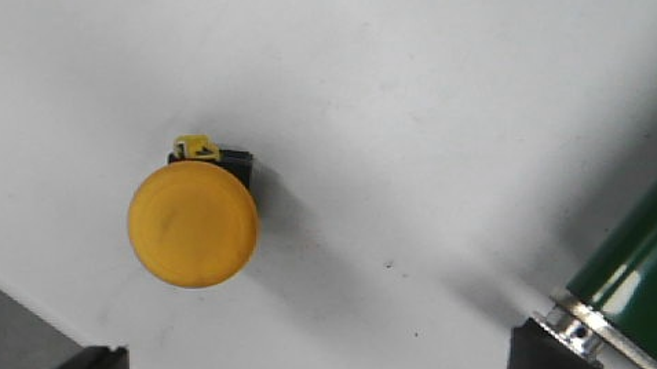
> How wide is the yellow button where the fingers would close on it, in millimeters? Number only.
38
